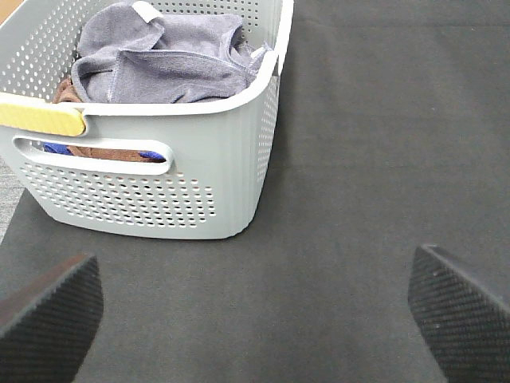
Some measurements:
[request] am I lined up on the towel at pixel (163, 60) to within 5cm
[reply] nope
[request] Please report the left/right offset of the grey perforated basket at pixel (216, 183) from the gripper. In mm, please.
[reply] left by 28mm
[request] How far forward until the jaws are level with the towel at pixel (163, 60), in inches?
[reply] around 13.7in
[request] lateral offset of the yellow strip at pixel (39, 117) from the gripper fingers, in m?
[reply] left by 0.138m
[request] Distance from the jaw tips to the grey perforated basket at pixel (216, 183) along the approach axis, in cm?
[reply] around 19.9cm
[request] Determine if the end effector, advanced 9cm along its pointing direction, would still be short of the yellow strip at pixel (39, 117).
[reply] yep
